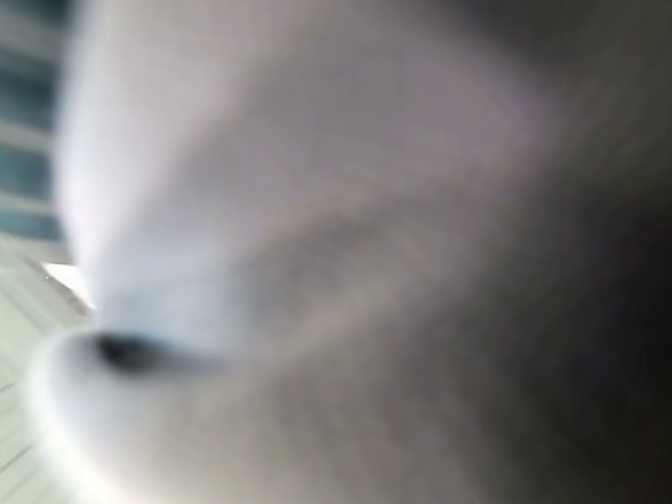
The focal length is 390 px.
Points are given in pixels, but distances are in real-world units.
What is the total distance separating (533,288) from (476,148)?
0.031m

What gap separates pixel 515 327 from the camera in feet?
0.269

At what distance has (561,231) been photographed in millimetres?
84

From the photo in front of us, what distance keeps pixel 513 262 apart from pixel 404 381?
33 millimetres

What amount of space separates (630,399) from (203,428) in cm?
9.1

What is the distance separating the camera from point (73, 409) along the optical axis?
0.232ft

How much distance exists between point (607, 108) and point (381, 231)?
58 mm

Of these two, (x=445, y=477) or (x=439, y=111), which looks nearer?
(x=445, y=477)

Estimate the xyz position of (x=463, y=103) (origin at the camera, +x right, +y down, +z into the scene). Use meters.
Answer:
(0.028, -0.033, 0.092)

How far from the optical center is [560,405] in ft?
0.268

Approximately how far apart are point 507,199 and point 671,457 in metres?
0.077

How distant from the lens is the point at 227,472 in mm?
100

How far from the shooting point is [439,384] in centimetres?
8.0

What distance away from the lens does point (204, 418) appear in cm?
8.5

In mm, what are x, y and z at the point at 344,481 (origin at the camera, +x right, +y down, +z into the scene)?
(2, 46, 76)

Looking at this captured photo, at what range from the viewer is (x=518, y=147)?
86 millimetres

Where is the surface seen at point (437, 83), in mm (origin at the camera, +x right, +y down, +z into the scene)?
(24, -40, 98)

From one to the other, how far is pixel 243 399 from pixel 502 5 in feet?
0.353

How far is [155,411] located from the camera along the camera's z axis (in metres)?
0.090
